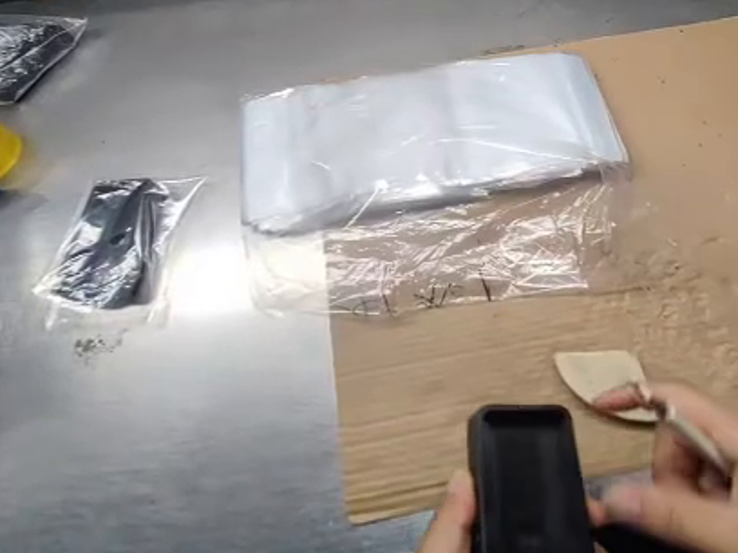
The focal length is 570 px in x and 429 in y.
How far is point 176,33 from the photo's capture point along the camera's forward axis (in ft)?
1.980

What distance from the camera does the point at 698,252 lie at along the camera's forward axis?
39.4cm

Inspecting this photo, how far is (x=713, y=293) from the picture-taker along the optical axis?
1.267 feet

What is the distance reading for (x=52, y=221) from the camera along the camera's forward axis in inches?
21.04

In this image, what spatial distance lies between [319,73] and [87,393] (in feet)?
1.248

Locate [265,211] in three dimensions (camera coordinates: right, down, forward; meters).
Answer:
(-0.079, -0.068, 0.469)

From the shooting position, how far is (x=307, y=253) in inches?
18.26

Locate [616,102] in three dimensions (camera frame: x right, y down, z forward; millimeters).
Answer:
(212, -192, 441)

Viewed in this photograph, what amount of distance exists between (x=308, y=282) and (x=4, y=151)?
0.342m

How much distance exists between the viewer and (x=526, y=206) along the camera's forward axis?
424 mm

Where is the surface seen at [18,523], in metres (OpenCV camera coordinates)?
(-0.197, 0.177, 0.455)

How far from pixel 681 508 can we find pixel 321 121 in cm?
39.8

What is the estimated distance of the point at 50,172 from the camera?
1.849 ft

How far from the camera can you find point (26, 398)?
1.582 feet

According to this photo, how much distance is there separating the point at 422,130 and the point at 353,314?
7.38 inches

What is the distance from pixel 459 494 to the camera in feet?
0.958

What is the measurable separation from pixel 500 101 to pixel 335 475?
1.156 ft

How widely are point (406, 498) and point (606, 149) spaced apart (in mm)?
321
